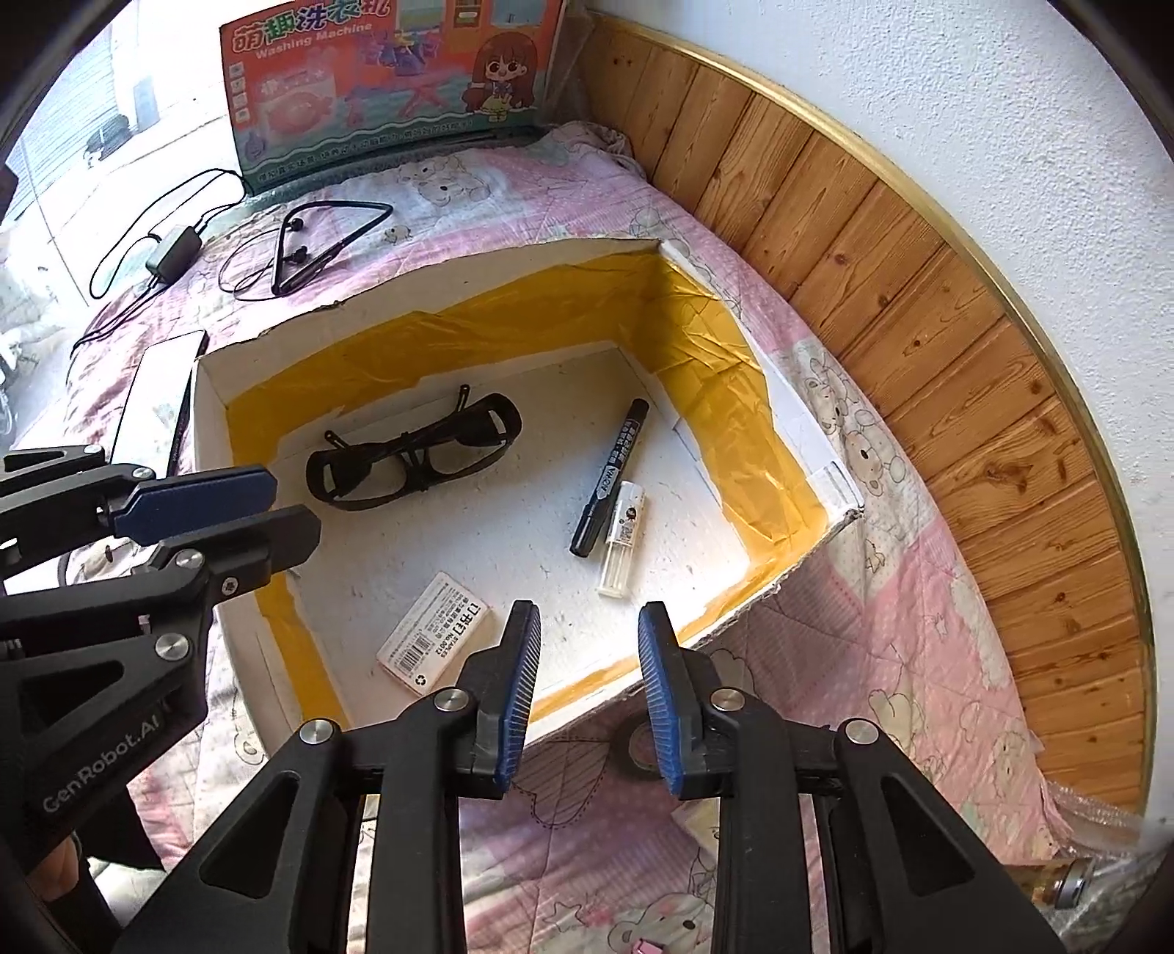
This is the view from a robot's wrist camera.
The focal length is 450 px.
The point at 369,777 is 199 millimeters above the bed.
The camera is 280 millimeters above the bed.
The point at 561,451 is 0 millimeters above the bed.
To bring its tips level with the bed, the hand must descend 150 millimeters.
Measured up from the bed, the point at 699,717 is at 201 millimeters.
